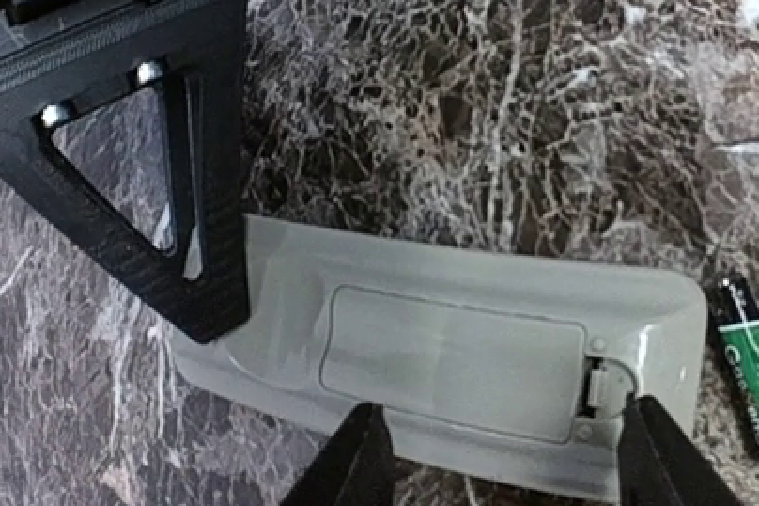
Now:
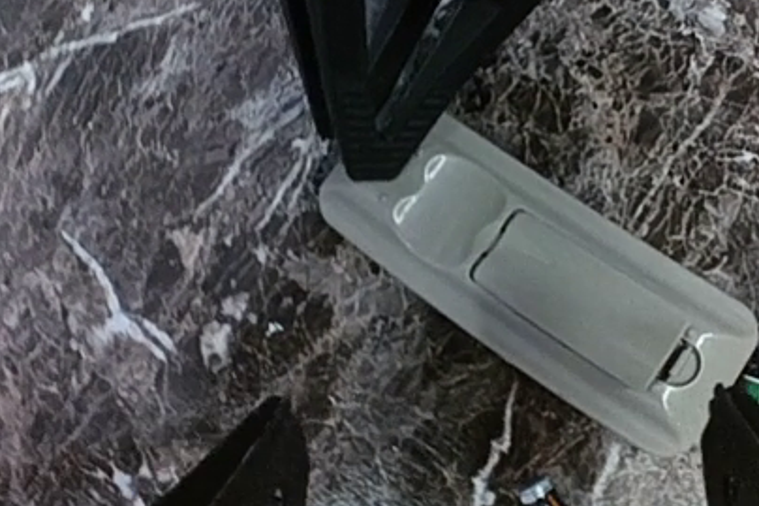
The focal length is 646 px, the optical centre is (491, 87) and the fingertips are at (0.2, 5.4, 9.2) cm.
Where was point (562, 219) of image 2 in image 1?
[392, 274]
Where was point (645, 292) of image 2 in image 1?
[515, 321]
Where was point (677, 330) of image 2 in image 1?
[576, 348]
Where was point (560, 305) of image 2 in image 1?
[429, 379]
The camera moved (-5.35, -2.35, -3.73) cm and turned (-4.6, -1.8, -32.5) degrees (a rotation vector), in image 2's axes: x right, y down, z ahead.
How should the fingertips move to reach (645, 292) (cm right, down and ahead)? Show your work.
In image 1: (515, 321)
Lens distortion: small
Corrected for the turn = (515, 321) rotated by (4.6, 1.8, 32.5) degrees = (421, 249)
Disparity in x = 421 - 645 = -224 px
Pixels from centre = 421 - 491 = -70 px
Depth = (focal length * move right - pixels from centre * move ahead) / disparity = (646 * (-5.35) - (-70) * (-3.73)) / (-224) = (-3456.1 - 261.1) / (-224) = -3717.2 / (-224) = 16.6 cm
Right of the camera ≈ 4.2 cm
Down from the camera ≈ 5.6 cm
From the fingertips = (right, down, depth) - fingertips = (4.2, 5.6, 16.6) - (0.2, 5.4, 9.2) = (4.0, 0.2, 7.4) cm
Between the fingers? no
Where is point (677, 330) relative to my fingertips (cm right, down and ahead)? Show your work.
In image 1: (576, 348)
Lens distortion: too large to triangulate
Depth by eye ≈ 15.3 cm
Right of the camera ≈ 4.8 cm
Down from the camera ≈ 6.2 cm
From the fingertips = (right, down, depth) - fingertips = (4.8, 6.2, 15.3) - (0.2, 5.4, 9.2) = (4.6, 0.8, 6.1) cm
Between the fingers? no
